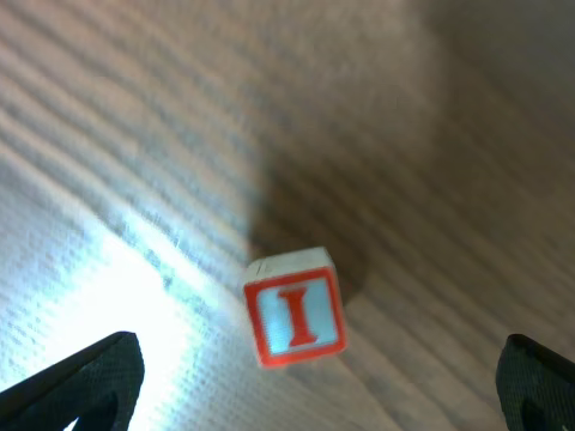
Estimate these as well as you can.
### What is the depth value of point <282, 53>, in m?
0.147 meters

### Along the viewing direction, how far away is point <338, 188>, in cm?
15.2 centimeters

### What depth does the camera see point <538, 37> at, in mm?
147 millimeters

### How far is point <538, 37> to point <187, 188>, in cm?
15.1 centimeters

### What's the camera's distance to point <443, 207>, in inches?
6.1 inches

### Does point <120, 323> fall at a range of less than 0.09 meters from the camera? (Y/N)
N

